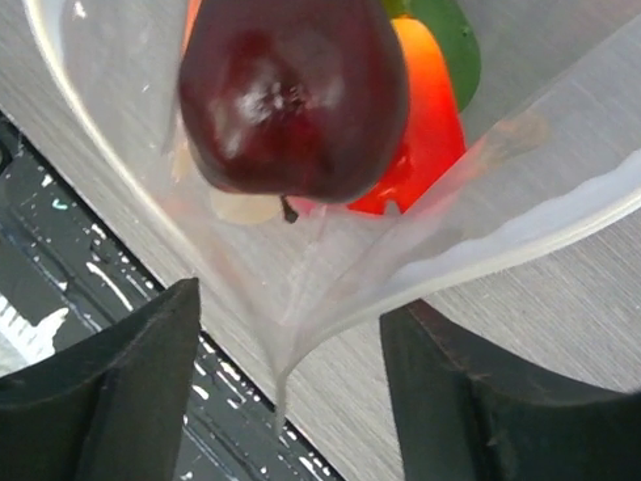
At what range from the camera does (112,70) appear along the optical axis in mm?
352

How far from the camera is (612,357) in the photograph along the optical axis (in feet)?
1.045

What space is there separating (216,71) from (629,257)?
27.6 centimetres

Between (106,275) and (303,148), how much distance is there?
11.29 inches

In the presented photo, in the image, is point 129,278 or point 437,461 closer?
point 437,461

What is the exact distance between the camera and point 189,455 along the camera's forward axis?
383mm

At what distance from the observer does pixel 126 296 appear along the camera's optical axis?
14.93 inches

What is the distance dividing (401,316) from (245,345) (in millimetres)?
260

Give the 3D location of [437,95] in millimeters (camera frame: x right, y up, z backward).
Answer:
(45, 56, -200)

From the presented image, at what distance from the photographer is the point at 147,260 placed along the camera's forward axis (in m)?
0.373

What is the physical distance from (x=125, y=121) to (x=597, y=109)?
303 millimetres

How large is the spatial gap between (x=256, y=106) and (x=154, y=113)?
0.245m

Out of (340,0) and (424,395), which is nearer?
(424,395)

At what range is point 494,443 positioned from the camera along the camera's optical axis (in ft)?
0.217

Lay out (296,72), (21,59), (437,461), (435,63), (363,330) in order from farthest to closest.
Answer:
(21,59), (363,330), (435,63), (296,72), (437,461)

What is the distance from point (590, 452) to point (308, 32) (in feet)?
0.390

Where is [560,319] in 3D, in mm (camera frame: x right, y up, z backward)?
(146, -48, -321)

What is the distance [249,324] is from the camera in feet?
1.190

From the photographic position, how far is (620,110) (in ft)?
0.978

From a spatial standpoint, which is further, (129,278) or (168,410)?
(129,278)

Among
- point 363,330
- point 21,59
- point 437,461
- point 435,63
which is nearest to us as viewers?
point 437,461

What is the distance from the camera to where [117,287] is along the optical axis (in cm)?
38.0

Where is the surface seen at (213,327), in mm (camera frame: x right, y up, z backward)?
(-78, -62, -369)
